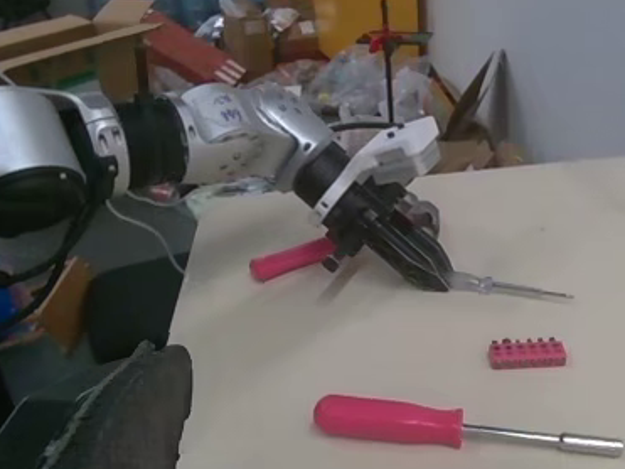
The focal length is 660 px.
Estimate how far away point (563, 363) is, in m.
0.42
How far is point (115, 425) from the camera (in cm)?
7.0
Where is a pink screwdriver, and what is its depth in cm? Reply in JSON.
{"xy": [344, 415], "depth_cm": 38.4}
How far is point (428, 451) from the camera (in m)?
0.38
